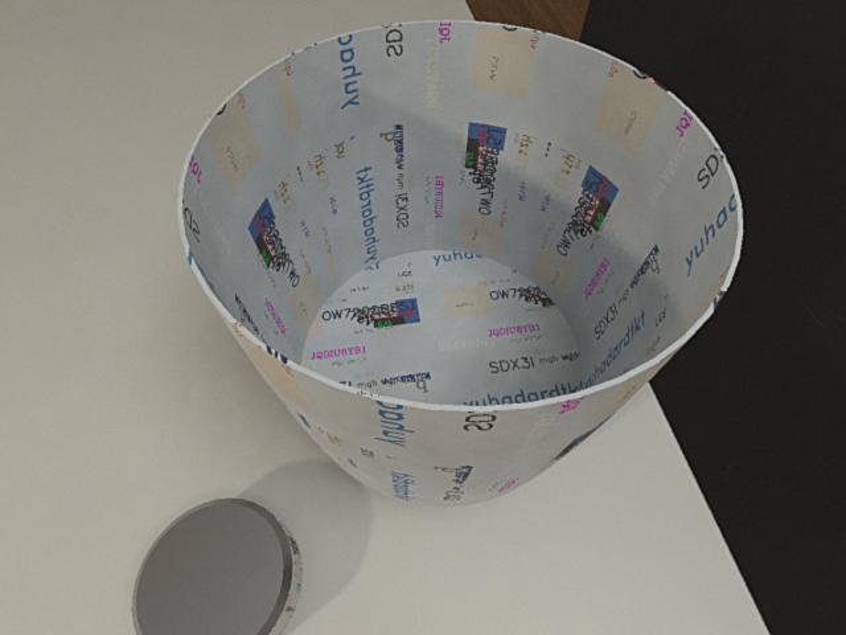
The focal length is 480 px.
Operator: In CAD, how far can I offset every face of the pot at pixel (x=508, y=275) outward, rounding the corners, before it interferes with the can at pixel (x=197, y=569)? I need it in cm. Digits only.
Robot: 4.5
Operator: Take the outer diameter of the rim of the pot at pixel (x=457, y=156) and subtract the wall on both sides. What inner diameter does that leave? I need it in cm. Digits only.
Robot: 23.3
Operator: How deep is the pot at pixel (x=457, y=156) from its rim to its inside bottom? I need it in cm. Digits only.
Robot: 18.6
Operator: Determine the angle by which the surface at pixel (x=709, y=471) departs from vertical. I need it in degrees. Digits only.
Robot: 0
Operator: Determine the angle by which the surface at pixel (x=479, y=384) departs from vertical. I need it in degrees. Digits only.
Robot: 90
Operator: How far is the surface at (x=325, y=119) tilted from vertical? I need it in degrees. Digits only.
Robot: 1
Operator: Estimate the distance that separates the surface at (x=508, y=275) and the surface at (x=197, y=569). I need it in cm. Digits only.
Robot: 30.0
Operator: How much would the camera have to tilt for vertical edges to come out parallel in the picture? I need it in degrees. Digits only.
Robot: 57
